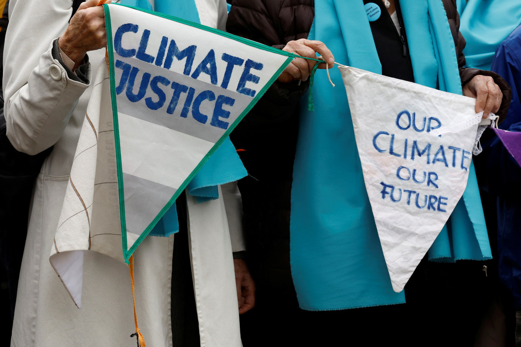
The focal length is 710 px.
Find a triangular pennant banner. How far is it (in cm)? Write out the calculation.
Position in the image: (174, 104)
Opposite edges: (124, 256), (204, 27)
Apparent size = √((204 - 124)² + (256 - 27)²) = 243 px
Physical size ≈ 45.0 cm
Distance from the camera = focal length · physical size / apparent size = 710 · 45.0 / 243 = 131.5 cm
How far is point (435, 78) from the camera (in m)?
1.631
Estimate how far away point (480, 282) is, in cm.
184.3
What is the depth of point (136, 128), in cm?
131.1
